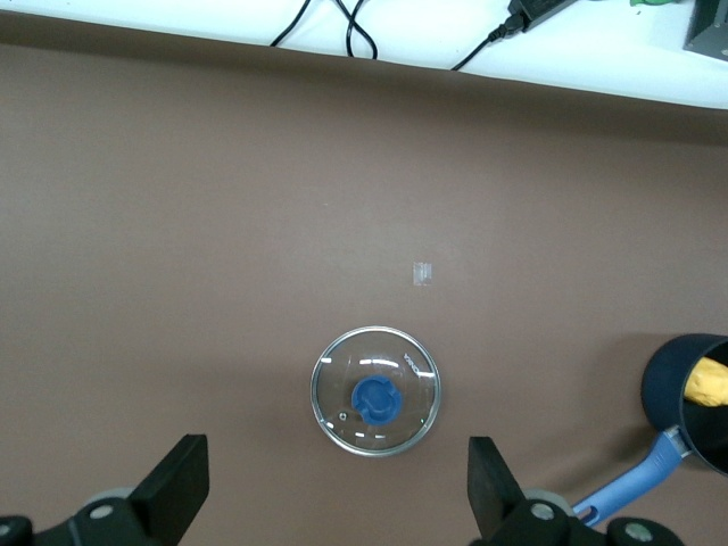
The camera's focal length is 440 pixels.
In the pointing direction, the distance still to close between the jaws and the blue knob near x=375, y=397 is 371 millimeters.
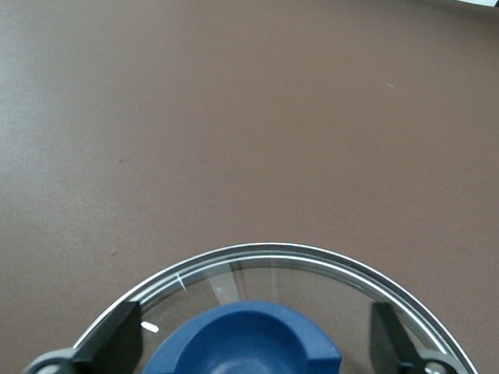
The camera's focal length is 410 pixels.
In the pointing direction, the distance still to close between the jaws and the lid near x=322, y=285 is 30 millimeters.
